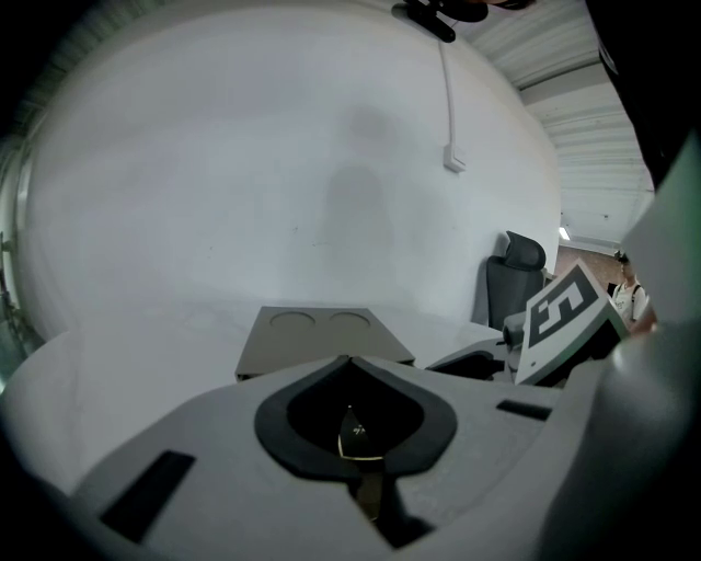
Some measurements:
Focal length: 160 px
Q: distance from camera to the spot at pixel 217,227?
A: about 0.376 meters
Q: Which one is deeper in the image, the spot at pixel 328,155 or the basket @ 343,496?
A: no basket in view
